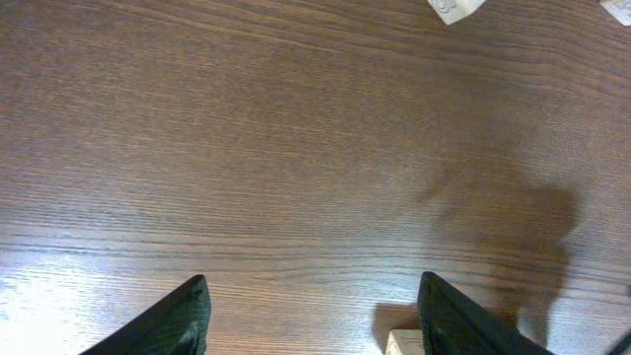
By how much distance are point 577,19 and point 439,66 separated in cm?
10.5

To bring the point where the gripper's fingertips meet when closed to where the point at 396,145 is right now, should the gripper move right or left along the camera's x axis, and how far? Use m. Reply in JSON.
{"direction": "right", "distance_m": 0.059}

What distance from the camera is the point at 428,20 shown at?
0.702ft

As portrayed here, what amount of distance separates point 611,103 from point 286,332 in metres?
0.308

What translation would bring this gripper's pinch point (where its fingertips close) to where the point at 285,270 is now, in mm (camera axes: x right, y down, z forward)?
(-23, 36, 148)

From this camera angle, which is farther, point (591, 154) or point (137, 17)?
point (591, 154)

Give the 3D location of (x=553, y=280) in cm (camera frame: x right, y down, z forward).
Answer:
(20.3, 8.8, 27.1)

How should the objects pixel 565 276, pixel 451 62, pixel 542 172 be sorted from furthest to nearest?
pixel 565 276 → pixel 542 172 → pixel 451 62

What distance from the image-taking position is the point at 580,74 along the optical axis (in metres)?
0.234

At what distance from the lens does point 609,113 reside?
243mm

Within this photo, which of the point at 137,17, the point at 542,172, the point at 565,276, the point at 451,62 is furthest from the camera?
the point at 565,276

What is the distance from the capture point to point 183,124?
8.37 inches

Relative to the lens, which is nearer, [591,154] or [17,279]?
[17,279]

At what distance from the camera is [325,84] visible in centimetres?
21.6

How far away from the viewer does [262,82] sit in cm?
21.2

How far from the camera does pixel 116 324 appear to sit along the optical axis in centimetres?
23.9

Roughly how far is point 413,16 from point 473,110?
79 mm

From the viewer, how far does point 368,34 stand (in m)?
0.212

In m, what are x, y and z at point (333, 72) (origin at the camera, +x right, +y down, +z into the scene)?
(0.012, -0.071, 0.215)

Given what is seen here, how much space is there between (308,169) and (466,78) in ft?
0.425

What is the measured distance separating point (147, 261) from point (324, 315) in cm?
14.0

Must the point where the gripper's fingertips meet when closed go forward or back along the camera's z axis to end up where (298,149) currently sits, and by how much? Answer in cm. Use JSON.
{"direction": "forward", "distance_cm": 12.9}

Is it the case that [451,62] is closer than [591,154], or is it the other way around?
[451,62]

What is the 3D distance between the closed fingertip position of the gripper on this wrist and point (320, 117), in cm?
14.7

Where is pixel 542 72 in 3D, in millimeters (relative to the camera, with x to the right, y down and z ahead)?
(165, -77, 230)

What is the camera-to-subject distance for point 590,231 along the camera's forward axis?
264 millimetres

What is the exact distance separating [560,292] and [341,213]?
210 millimetres
